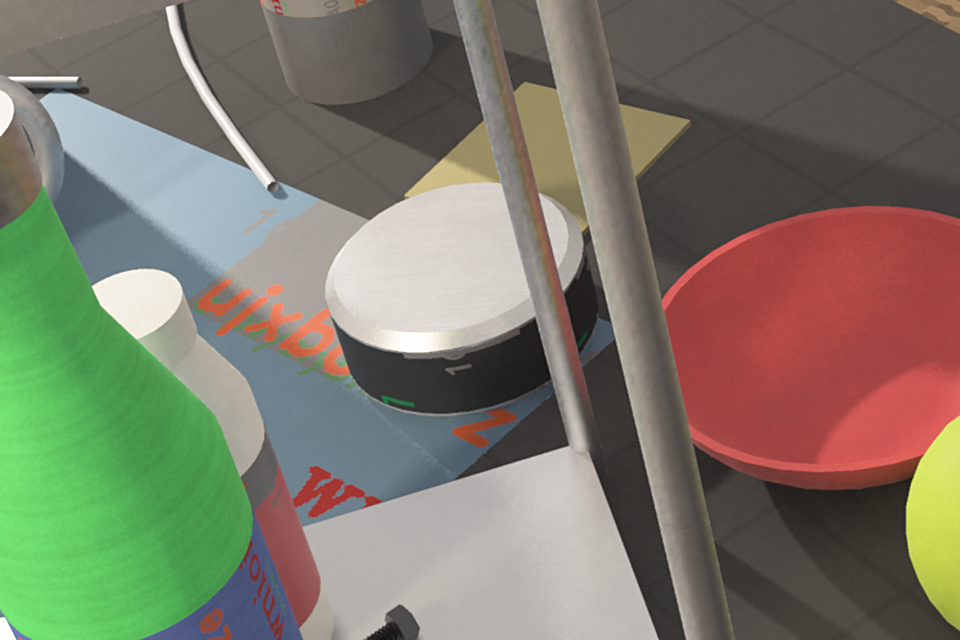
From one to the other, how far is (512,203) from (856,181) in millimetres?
193

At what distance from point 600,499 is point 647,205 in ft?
0.523

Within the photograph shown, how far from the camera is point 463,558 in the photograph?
0.656 meters

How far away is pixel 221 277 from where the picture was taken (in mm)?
813

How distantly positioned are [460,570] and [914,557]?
134 mm

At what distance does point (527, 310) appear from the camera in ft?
2.319

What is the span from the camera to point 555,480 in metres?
0.673

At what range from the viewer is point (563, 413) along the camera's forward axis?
673mm

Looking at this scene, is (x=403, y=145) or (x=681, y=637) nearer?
(x=681, y=637)

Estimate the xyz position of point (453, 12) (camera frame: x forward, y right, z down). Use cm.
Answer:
(92.0, -1.1, -12.3)

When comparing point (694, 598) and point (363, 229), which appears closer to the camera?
point (694, 598)

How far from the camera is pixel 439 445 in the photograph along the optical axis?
0.718 meters

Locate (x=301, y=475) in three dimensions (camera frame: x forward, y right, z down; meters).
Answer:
(0.721, -0.056, 0.049)

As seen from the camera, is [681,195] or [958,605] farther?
[681,195]

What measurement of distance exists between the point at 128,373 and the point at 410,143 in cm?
38.7

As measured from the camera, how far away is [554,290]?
2.111 feet

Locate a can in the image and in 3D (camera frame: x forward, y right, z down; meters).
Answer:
[451,302], at (0.715, -0.009, -0.005)

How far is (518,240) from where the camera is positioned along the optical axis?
0.633m
